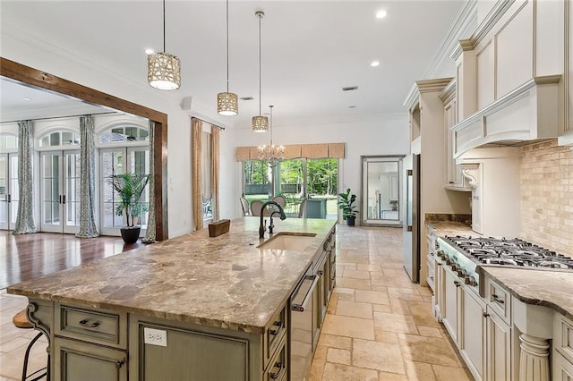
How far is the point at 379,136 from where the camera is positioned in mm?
8055

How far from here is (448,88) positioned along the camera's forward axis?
10.0 ft

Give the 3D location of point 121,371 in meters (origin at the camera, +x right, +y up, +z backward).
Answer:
(-0.68, -0.75, -1.12)

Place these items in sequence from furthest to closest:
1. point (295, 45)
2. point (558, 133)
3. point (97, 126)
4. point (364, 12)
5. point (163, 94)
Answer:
point (97, 126) → point (163, 94) → point (295, 45) → point (364, 12) → point (558, 133)

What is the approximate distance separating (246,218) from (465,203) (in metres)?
2.78

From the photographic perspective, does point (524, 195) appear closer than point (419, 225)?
Yes

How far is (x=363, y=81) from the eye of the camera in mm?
5391

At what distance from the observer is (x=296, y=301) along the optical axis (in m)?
1.37

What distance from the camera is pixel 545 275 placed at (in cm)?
141

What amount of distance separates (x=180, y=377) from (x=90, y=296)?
0.51 meters

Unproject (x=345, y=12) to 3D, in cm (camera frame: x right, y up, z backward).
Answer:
(69, 209, -317)

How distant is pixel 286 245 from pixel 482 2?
305cm

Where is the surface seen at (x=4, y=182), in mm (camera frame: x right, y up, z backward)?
(-8130, 245, -7766)

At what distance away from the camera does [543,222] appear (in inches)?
79.5

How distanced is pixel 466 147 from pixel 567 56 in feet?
3.02

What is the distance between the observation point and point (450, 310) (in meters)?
2.21

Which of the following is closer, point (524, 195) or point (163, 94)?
point (524, 195)

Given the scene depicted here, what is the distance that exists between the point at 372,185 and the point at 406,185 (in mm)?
4357

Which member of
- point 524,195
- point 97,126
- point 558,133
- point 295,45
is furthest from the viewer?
point 97,126

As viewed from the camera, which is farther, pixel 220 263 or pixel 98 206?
pixel 98 206

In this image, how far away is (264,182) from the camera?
9.06 meters

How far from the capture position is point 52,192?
737 cm

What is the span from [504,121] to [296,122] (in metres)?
7.19
